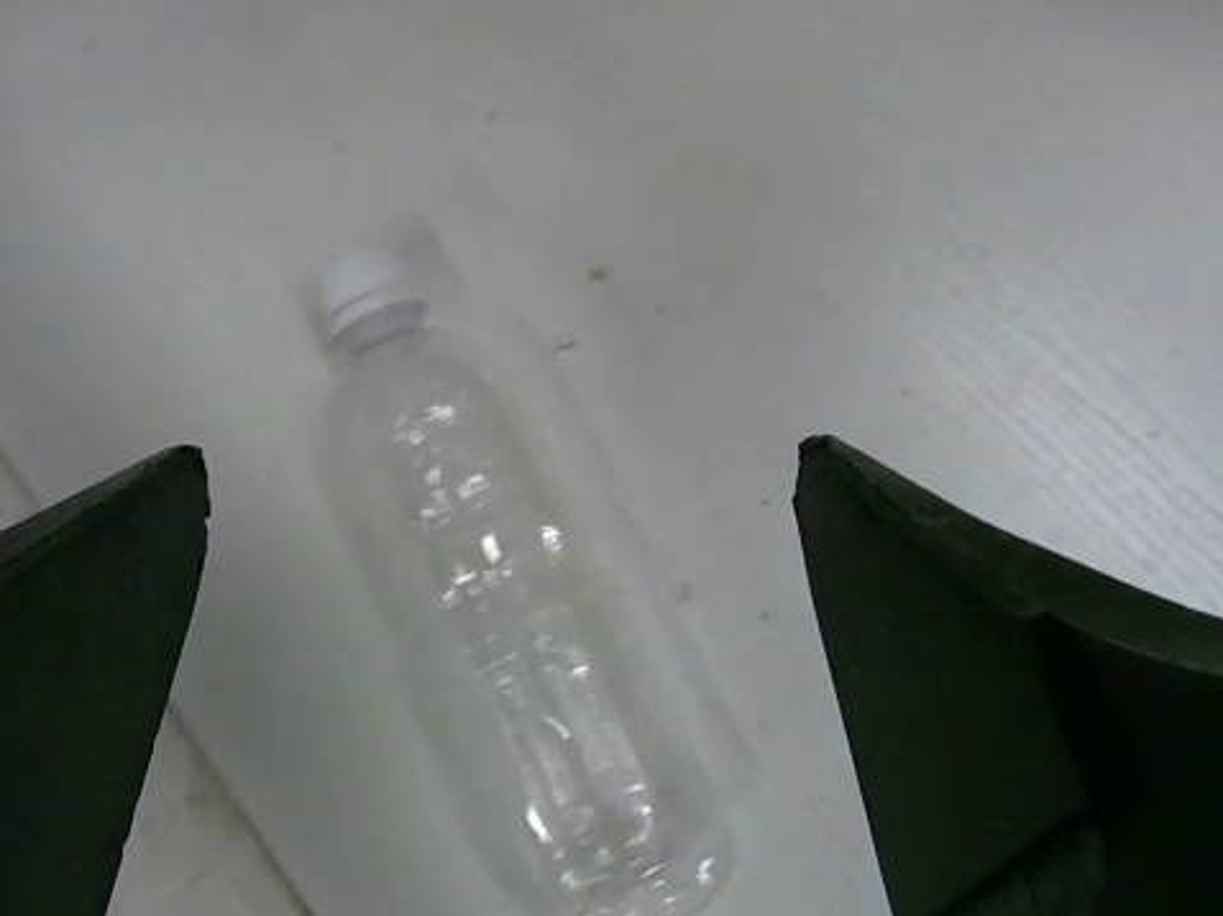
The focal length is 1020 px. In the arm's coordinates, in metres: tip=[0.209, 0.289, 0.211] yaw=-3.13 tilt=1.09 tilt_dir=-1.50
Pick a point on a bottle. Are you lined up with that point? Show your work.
Bottle: at (512, 620)
Where the gripper would land, going straight down: (593, 510)
Gap right in the picture ≈ -0.027 m
Gap up in the picture ≈ -0.035 m
Picture right, in the arm's axes = (cos(yaw), sin(yaw)) = (cos(-3.13), sin(-3.13)) = (-1.000, -0.012)
Picture up, in the arm's axes = (-sin(yaw), cos(yaw)) = (0.012, -1.000)
Move = gap right × picture right + gap up × picture up = -0.027 × (-1.000, -0.012) + (-0.035) × (0.012, -1.000) = (0.027, 0.035) m
Goal = tip + move = (0.209, 0.289) + (0.027, 0.035) = (0.236, 0.324) m
Distance to move = √(0.027² + 0.035²) = 0.044 m
Lined up (within 0.02 m)? 0.044 ≥ 0.02, so no
